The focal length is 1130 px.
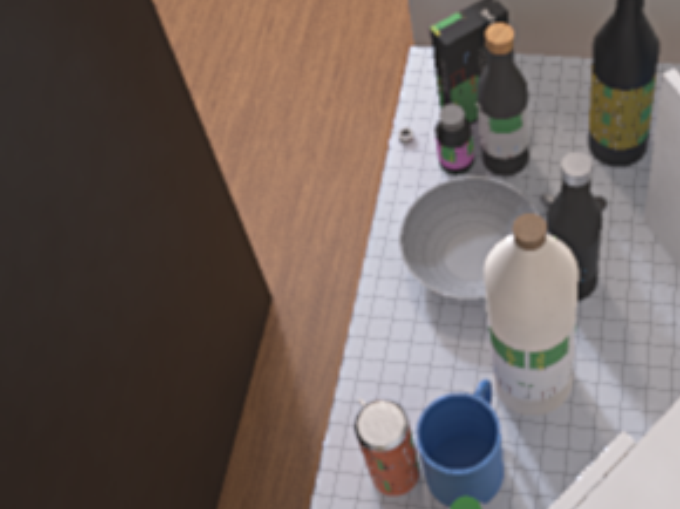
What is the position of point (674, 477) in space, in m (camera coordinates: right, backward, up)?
(0.264, -0.887, -0.177)

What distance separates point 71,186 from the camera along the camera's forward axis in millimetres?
1401

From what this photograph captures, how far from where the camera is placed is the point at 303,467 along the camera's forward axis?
209.0 centimetres

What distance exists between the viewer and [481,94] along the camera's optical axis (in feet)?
4.208

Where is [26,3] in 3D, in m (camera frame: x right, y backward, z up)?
(-0.340, -1.252, 0.274)

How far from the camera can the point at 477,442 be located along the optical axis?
121.6 centimetres

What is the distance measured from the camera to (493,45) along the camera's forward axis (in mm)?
1211

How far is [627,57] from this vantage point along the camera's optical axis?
1.208 m

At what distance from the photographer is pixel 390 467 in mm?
1131

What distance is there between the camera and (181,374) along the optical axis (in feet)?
6.010

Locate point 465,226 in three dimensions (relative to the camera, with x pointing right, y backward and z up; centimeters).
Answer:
(15.2, -135.8, 3.4)

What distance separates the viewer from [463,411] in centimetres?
116.9
